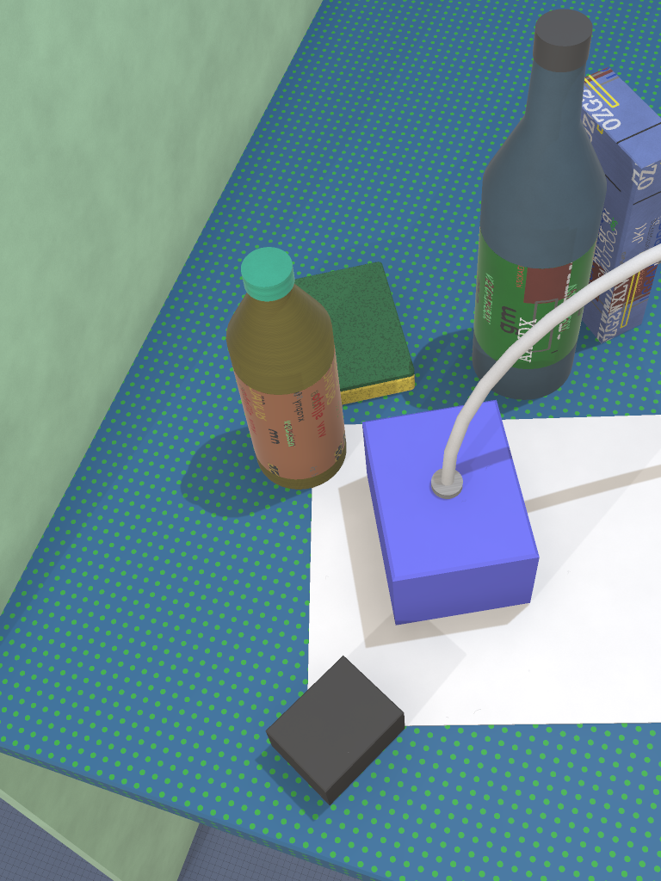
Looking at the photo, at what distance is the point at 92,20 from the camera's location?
0.684 metres

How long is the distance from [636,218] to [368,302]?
0.215 meters

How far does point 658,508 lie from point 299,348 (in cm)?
28.5

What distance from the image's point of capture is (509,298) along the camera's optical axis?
72.6 centimetres

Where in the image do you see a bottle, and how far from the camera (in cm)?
(287, 374), 67.0 cm

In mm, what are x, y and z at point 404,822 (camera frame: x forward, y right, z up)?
(668, 45, -232)

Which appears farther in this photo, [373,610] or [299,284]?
[299,284]

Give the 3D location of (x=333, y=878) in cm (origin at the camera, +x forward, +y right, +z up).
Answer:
(134.9, 0.4, -53.7)

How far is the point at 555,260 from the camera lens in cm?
68.6

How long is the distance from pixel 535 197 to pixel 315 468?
0.795ft

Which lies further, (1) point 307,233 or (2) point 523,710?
(1) point 307,233

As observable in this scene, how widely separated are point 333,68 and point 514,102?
0.566 ft

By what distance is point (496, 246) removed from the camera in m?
0.695

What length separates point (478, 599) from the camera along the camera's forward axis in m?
0.714

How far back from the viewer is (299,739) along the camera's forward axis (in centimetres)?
66.4

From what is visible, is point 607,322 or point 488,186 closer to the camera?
point 488,186

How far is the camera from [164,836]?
1.265 meters

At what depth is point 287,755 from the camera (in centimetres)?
67.1

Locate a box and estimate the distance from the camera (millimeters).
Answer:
(336, 730), 666 millimeters
